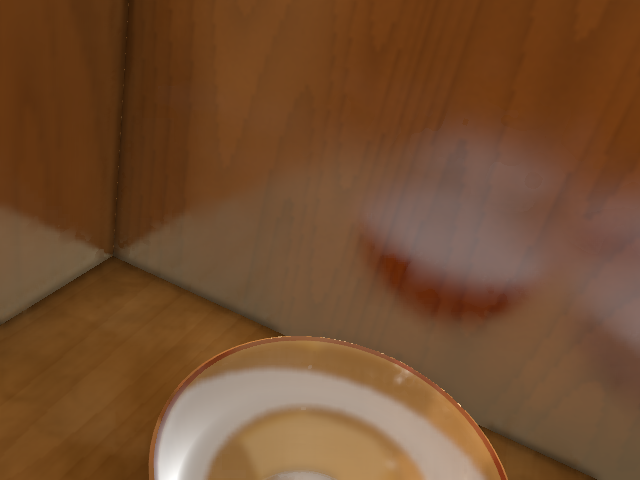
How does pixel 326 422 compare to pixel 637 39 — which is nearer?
pixel 637 39

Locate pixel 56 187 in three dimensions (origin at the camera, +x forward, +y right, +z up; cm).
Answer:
(39.4, -17.4, 3.5)

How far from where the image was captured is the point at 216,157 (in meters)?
0.41

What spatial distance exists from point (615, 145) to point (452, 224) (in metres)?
0.10

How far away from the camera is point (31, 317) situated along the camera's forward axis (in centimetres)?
40.6

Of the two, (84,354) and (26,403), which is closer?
(26,403)

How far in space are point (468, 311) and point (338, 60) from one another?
0.18 meters

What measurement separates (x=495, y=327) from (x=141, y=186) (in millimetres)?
272

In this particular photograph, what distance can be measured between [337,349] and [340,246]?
3.14 inches

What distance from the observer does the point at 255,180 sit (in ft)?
1.33

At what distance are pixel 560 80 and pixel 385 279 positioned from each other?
0.16 metres

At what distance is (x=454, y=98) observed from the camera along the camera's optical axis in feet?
1.10

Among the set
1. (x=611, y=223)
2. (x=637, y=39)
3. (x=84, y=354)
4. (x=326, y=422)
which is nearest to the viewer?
(x=637, y=39)

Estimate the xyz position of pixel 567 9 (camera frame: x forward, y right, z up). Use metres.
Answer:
(0.297, 0.123, 0.115)

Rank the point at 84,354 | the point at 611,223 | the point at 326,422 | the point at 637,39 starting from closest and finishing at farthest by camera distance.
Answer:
the point at 637,39
the point at 611,223
the point at 326,422
the point at 84,354

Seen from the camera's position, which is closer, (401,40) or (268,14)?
(401,40)

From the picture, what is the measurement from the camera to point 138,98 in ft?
1.36

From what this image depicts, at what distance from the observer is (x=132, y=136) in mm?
431

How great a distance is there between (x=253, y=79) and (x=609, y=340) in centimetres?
26.9

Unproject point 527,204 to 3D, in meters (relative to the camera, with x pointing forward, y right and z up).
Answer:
(0.342, 0.119, 0.020)

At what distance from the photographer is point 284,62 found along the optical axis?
36.4 cm

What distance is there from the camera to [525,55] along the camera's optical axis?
1.024ft

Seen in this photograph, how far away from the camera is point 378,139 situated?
361 millimetres
